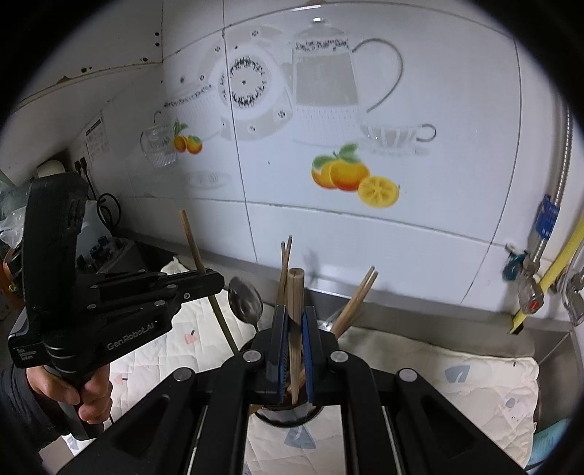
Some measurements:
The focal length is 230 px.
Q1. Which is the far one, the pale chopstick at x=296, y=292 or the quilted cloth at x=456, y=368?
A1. the quilted cloth

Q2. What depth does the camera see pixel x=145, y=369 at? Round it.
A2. 31 cm

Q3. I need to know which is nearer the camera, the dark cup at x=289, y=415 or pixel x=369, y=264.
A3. the dark cup at x=289, y=415

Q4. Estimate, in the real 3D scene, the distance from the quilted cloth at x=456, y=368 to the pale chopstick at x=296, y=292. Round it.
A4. 33 cm

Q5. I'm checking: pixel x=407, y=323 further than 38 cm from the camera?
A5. no

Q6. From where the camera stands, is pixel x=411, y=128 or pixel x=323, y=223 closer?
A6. pixel x=411, y=128

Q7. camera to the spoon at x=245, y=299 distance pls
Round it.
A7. 26 cm

